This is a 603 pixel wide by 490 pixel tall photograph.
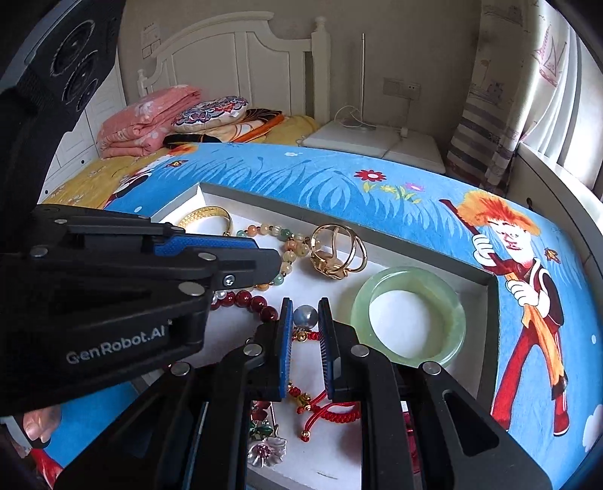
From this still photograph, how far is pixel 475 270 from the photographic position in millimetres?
134

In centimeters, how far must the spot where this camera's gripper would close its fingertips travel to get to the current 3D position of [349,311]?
3.7

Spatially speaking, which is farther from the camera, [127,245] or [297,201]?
[297,201]

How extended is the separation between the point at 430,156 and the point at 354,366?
0.86 meters

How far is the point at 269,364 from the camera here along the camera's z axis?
0.244 ft

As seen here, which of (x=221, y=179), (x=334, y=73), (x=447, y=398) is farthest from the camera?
(x=334, y=73)

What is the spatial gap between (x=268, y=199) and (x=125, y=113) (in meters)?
1.40

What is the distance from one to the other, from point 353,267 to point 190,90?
4.890 ft

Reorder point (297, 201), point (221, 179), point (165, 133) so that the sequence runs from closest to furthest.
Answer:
point (297, 201) → point (221, 179) → point (165, 133)

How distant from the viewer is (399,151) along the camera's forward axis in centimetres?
71.3

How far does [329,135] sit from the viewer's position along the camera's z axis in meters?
0.81

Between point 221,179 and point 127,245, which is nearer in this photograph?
point 127,245

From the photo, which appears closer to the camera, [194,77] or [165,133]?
[165,133]

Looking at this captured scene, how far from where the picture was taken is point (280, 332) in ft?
0.30

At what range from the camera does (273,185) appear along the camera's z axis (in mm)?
270

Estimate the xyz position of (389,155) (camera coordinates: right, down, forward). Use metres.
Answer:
(0.288, -0.316, 0.698)

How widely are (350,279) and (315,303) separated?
0.03 metres

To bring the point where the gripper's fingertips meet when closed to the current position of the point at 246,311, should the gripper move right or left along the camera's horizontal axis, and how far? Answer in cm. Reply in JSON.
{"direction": "left", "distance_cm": 4.0}

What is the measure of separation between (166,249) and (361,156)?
31.1cm

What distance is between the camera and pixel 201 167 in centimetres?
32.8

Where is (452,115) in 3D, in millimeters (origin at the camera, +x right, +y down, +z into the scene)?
(691, -618, 781)

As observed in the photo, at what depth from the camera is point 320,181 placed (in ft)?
0.90

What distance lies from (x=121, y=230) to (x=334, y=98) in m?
1.16

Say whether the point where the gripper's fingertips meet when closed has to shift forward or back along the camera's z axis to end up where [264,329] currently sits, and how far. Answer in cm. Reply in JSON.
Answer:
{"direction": "back", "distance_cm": 3.3}

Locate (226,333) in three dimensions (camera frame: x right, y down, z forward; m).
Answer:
(-0.051, 0.056, 0.141)

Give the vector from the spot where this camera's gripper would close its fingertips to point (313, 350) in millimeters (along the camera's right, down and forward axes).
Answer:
(5, 25, 3)

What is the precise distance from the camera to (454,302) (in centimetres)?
12.7
